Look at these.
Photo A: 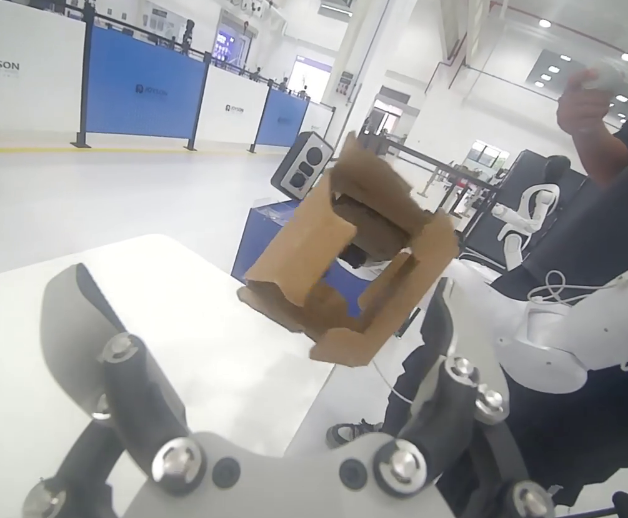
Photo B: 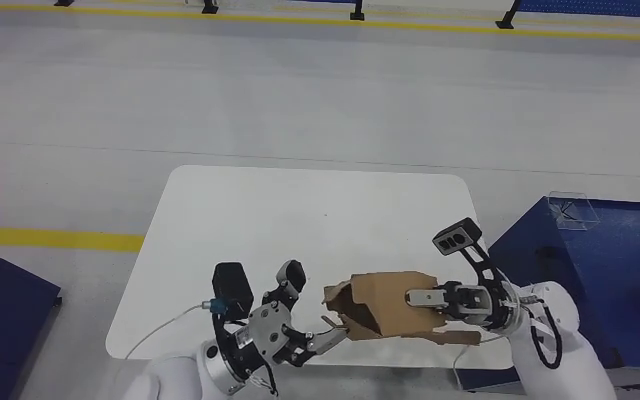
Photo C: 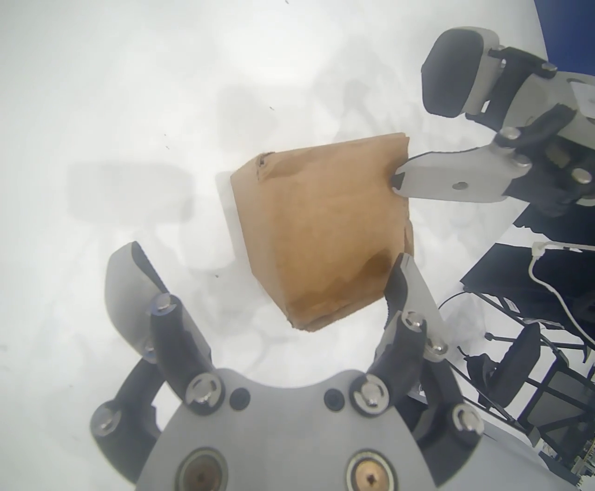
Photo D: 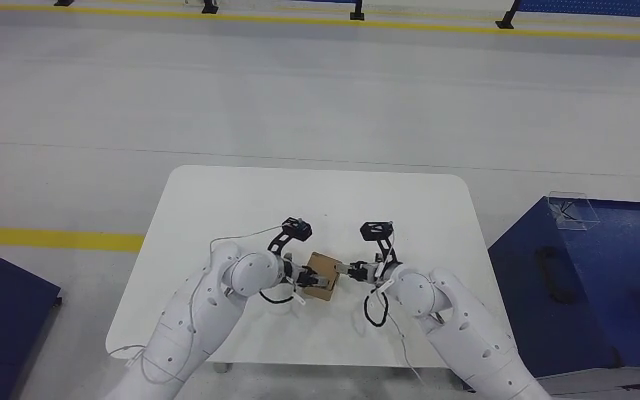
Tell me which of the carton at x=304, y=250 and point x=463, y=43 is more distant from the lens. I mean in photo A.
That's point x=463, y=43.
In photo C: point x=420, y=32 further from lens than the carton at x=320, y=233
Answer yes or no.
yes
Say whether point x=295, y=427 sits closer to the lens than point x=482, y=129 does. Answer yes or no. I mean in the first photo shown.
yes
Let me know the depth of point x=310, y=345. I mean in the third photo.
0.21 m.
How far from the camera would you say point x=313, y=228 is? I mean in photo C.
The camera is 0.10 m from point x=313, y=228.
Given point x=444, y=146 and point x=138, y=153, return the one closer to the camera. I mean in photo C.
Looks like point x=138, y=153.
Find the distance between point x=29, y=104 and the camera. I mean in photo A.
2.32 m from the camera.
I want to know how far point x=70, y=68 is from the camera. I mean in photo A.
I'd say 2.43 m.
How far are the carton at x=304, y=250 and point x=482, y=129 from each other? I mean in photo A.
It comes to 8.05 m.
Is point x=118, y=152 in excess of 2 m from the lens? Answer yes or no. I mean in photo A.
yes
